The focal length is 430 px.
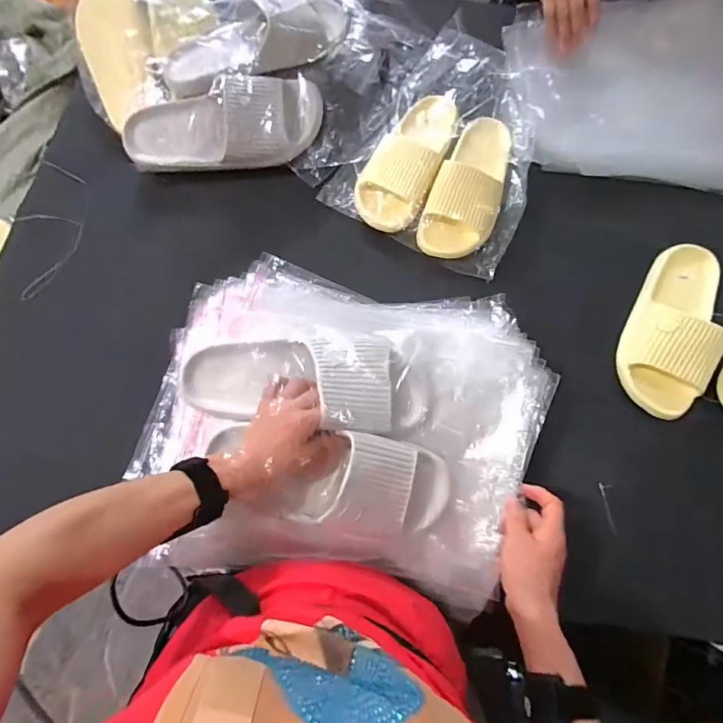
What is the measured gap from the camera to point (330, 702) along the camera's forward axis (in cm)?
18.9

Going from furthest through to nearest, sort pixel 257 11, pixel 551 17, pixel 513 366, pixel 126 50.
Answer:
pixel 551 17 > pixel 126 50 > pixel 257 11 > pixel 513 366

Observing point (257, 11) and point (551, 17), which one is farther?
point (551, 17)

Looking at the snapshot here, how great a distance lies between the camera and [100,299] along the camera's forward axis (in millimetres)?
631

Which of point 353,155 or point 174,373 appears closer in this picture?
point 174,373

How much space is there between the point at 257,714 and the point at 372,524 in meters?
0.273

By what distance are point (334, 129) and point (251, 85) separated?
0.132 meters

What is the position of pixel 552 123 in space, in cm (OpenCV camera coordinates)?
(29.8, -37.2, 66.6)

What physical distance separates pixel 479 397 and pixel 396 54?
61.5cm

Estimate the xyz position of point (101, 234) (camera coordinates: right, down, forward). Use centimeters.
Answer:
(-39.3, -19.2, 63.3)

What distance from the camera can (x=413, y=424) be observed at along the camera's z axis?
19.86 inches

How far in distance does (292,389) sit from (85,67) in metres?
0.624

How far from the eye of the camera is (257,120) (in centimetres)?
58.8

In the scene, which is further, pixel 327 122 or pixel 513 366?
pixel 327 122

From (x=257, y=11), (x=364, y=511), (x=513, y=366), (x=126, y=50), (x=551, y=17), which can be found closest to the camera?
(x=364, y=511)

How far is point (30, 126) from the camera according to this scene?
0.699 meters

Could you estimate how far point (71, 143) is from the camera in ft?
2.114

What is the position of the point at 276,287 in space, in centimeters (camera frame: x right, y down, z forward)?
(-10.8, -9.3, 53.4)

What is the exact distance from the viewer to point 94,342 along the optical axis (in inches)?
25.17

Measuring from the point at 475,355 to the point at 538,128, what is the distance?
0.410 m

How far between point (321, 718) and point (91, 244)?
0.678 meters

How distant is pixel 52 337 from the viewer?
61.1cm

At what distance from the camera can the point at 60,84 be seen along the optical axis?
2.311 ft
